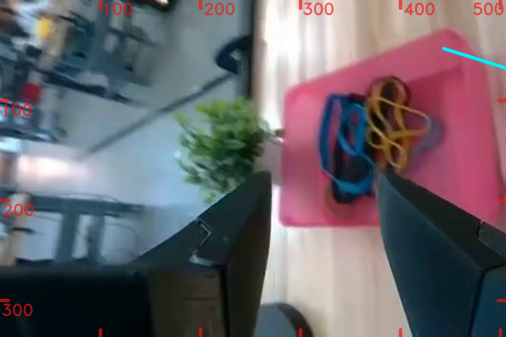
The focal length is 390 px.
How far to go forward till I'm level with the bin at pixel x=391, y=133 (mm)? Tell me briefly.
Roughly 322 millimeters ahead of the tips.

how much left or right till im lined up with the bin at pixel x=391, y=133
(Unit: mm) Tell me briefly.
Roughly 98 millimeters to the right.

